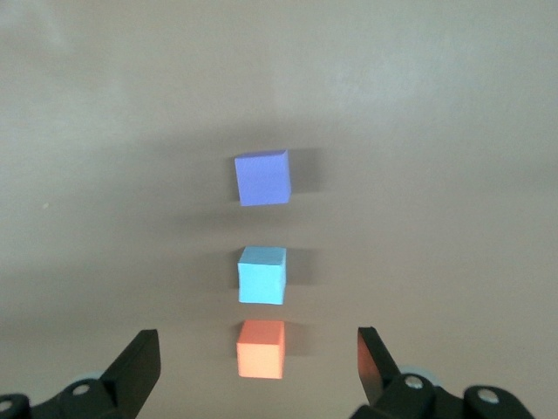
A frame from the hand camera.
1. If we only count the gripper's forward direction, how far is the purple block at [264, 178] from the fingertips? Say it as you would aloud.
twenty-six centimetres
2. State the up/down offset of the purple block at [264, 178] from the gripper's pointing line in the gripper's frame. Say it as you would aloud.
seven centimetres up
